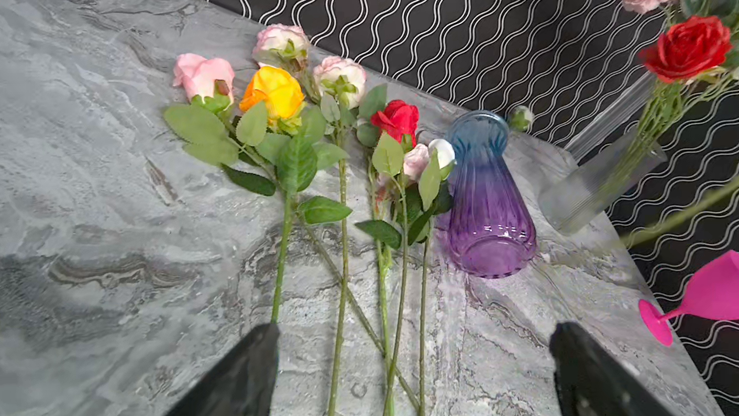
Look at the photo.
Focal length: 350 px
Give the fingertip-relative position of the red rose at pixel (694, 47), gripper frame.
right: 306 mm, then up: 15 mm, then forward: 327 mm
Identify whether the stem at pixel (317, 241) is left or right of the gripper in the image.
left
If the gripper moves 520 mm in the direction it points, is it still short of the stem at pixel (317, 241), or not?
no
